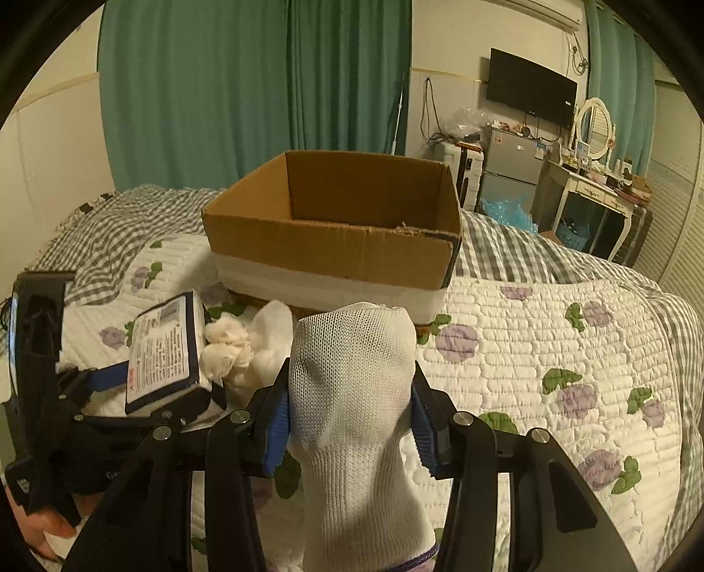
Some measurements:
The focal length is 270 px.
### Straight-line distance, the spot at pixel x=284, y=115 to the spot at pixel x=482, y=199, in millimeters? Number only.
1512

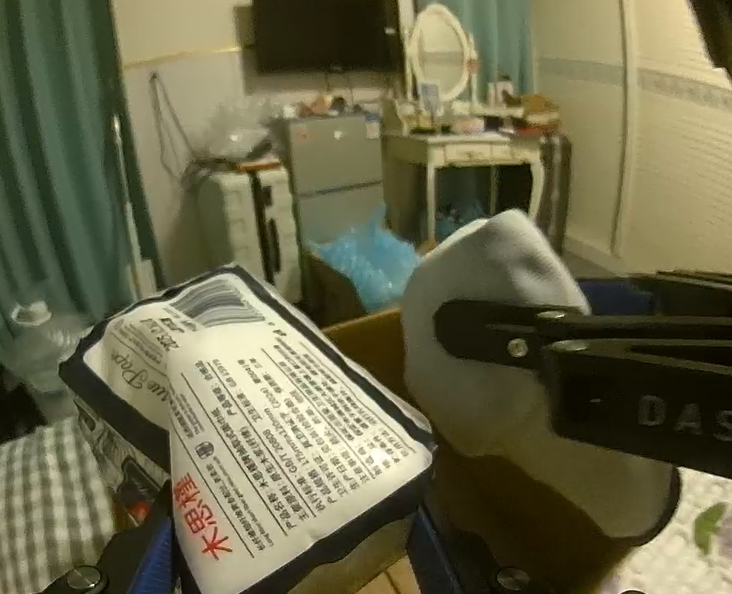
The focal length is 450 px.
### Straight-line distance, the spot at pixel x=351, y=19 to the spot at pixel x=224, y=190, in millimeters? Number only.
1054

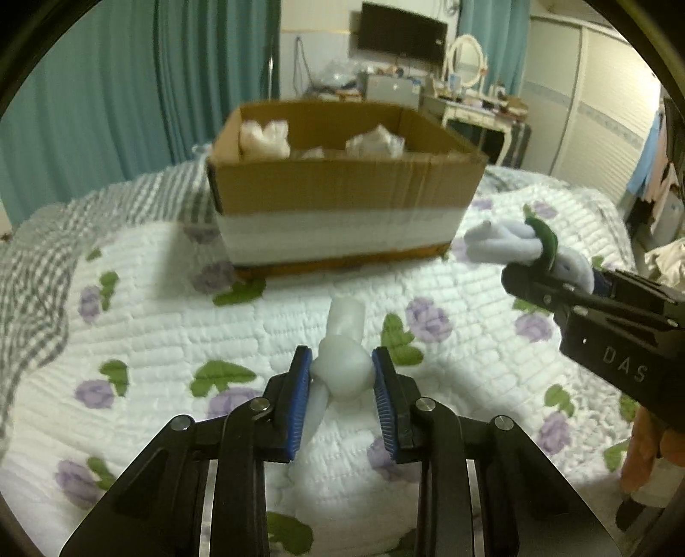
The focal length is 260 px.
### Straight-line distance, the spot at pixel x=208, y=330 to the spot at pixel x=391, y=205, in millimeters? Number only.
168

